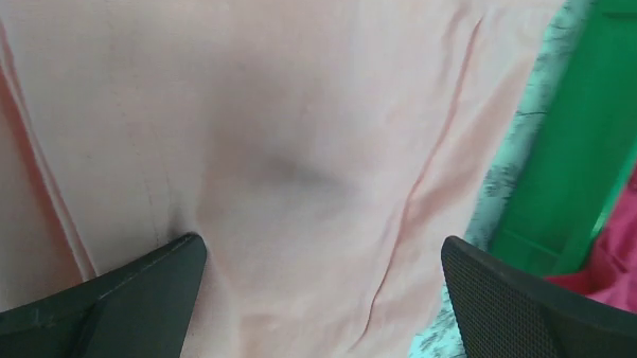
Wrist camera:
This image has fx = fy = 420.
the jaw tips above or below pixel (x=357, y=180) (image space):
below
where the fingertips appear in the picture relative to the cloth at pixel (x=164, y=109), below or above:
below
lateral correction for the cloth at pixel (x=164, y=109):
2 in to the left
